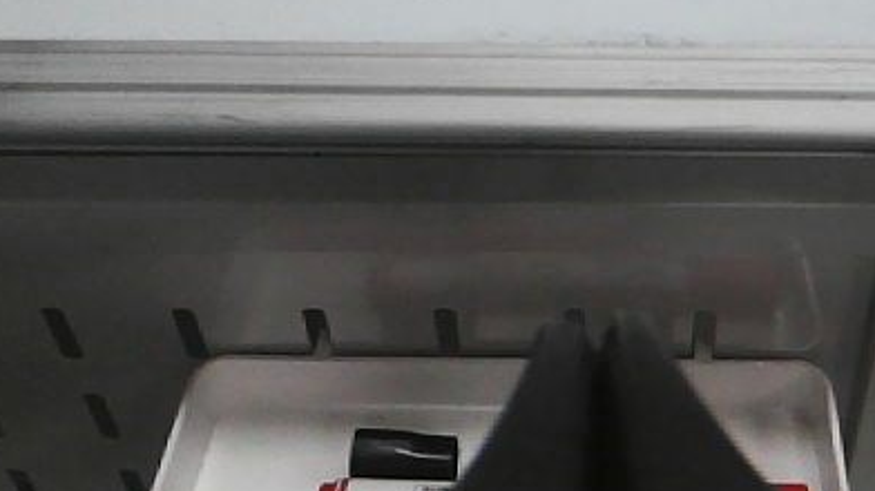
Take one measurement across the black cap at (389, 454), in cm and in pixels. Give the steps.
Actual size ≈ 3.3 cm
Edges: (351, 453), (458, 457)
Size in pixels = √((458 - 351)² + (457 - 453)²) = 107 px
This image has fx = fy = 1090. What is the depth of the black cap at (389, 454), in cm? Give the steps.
Distance from the camera = focal length × actual size / size in pixels = 1090 × 3.3 / 107 = 33.6 cm
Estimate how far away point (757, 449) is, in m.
0.347
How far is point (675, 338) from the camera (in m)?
0.347
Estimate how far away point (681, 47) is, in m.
0.227
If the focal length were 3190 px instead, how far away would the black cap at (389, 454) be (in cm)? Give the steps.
Distance from the camera = focal length × actual size / size in pixels = 3190 × 3.3 / 107 = 98.4 cm
